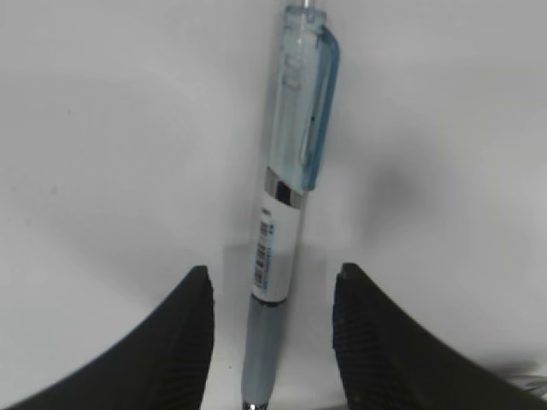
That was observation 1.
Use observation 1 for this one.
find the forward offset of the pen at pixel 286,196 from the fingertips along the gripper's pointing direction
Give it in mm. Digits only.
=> 9
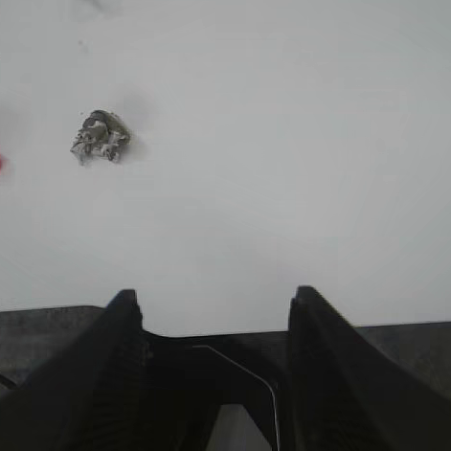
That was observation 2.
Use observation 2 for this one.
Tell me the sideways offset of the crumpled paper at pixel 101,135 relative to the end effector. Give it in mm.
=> left 69
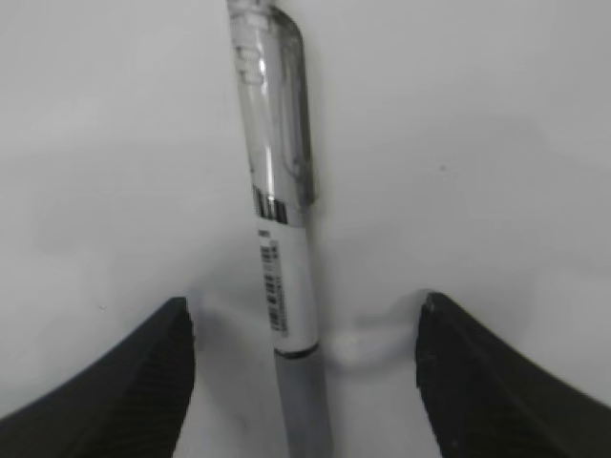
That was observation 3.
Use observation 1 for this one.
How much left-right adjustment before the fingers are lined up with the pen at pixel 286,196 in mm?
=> right 5
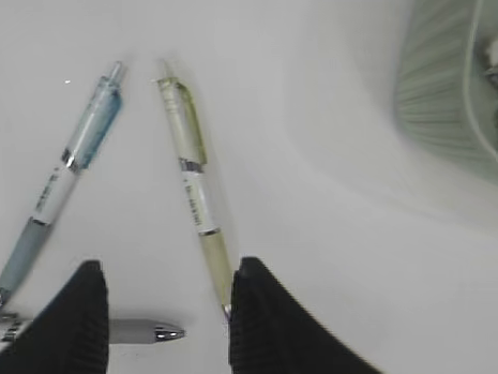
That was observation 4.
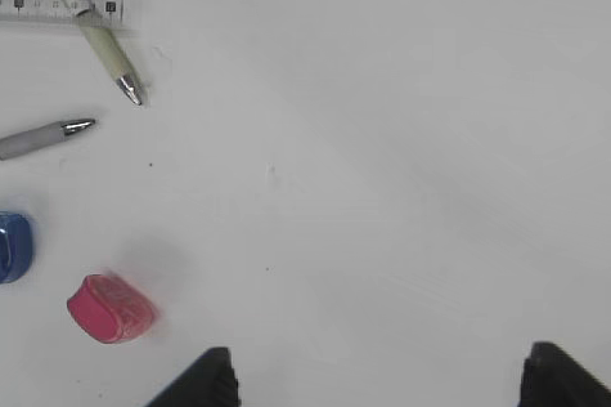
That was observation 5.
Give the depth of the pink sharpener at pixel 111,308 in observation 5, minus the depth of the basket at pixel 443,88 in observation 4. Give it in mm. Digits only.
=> 116
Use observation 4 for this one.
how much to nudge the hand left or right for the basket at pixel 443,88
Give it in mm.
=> right 110
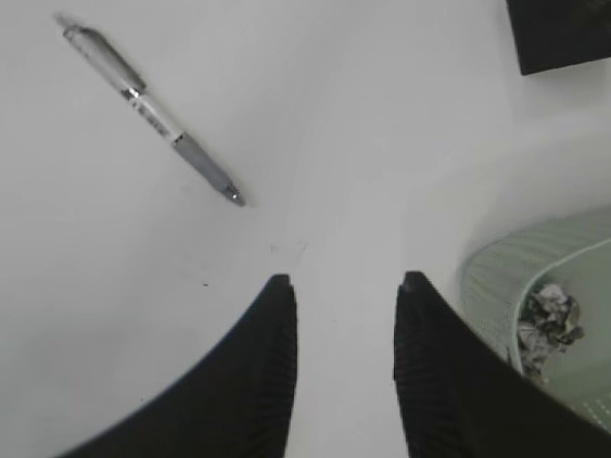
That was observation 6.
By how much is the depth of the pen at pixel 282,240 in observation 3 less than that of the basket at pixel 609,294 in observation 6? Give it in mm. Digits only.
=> 283
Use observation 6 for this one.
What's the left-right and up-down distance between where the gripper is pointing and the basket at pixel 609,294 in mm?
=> right 197, down 168
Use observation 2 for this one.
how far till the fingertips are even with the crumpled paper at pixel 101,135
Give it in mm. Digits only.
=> 203
